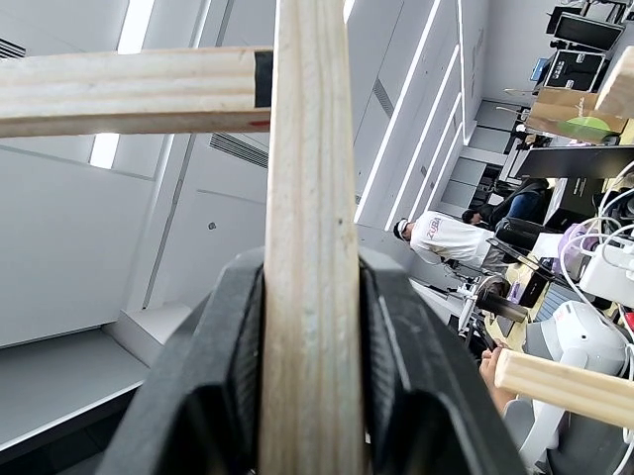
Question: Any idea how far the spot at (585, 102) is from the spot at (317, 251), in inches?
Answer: 53.3 in

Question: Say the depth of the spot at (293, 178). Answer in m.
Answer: 0.075 m

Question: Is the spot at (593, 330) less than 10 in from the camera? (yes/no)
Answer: No

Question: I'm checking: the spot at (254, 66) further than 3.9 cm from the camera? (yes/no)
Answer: Yes

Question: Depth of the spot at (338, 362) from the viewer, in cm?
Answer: 6.4 cm

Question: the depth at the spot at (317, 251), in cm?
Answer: 6.9 cm

